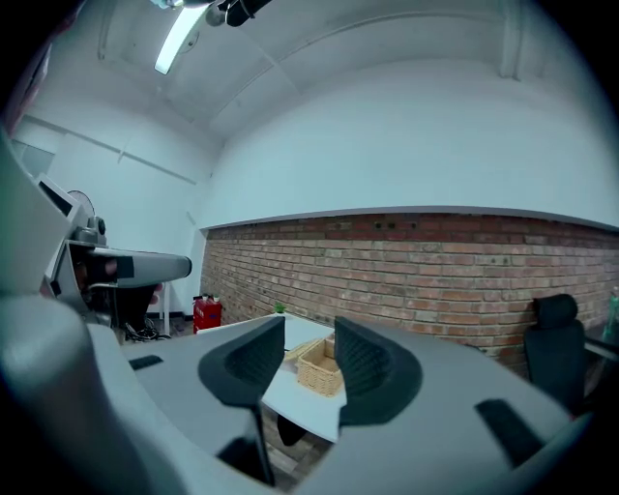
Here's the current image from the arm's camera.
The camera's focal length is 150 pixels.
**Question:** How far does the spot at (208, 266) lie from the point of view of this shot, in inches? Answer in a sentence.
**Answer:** The range from the camera to the spot at (208, 266) is 68.2 inches.

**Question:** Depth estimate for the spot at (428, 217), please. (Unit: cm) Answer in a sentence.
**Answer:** Relative to the camera, the spot at (428, 217) sits at a depth of 62.0 centimeters.

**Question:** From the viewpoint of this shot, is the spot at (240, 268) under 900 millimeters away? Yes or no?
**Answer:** No

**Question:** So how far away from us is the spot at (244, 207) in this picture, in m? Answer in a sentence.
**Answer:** From where the picture was taken, the spot at (244, 207) is about 1.236 meters away.

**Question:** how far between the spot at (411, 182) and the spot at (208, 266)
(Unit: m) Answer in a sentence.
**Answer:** Between the spot at (411, 182) and the spot at (208, 266), the distance is 2.258 meters.

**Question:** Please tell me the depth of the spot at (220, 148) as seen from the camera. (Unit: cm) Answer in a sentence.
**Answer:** The range from the camera to the spot at (220, 148) is 203.9 centimeters.

